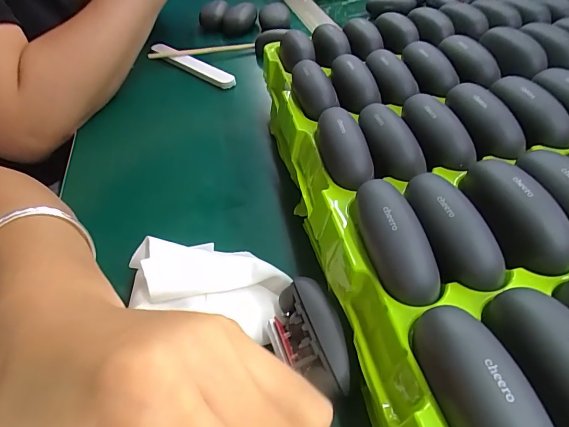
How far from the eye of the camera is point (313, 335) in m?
0.191

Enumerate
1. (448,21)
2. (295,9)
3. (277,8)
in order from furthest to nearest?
(295,9) → (277,8) → (448,21)

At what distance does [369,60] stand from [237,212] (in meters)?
0.154

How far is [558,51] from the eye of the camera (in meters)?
0.279

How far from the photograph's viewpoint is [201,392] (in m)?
0.106

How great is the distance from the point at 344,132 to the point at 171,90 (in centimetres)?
34.8

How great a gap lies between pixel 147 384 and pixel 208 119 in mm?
393

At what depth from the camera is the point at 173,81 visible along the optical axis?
491mm

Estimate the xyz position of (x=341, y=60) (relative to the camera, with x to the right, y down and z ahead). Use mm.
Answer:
(43, -115, 290)

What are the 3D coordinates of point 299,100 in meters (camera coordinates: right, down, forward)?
(0.011, -0.083, 0.283)

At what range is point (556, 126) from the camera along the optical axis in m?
0.225

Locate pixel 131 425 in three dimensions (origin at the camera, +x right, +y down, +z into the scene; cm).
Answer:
(-3.8, 5.3, 9.6)

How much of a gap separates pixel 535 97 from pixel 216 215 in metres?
0.226

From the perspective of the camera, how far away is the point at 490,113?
22.6 centimetres

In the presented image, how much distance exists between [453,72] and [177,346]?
0.913 feet

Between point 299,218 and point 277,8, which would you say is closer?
point 299,218

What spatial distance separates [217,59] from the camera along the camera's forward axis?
500 millimetres

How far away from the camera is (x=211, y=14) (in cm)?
55.0

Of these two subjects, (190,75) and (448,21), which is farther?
(190,75)

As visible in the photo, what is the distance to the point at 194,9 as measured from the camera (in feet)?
1.857

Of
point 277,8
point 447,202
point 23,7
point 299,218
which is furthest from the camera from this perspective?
point 277,8

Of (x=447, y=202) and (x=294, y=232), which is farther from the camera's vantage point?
(x=294, y=232)

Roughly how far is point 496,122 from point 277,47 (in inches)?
8.41
